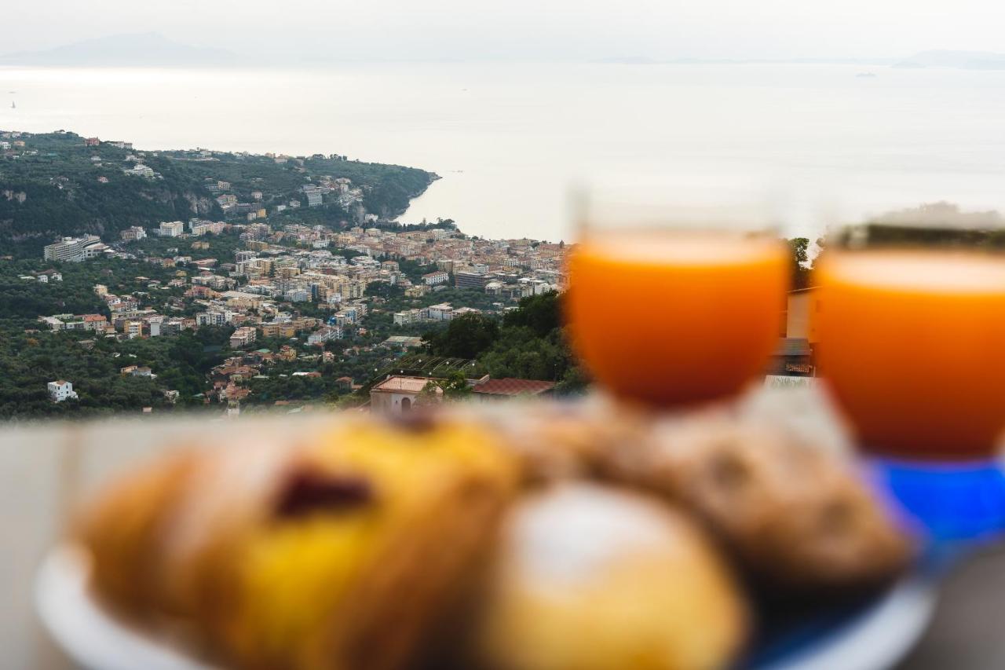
Tell me how wide the pastry at x=309, y=540 is. Answer: About 7.5cm
What's the as-the-crow-flies distance from the orange juice glass at x=677, y=311 to the pastry at x=309, y=540? Answer: About 14.6cm
Teleop here, how wide is the orange juice glass at x=677, y=311 so I can set the jaws? Answer: About 7.3cm
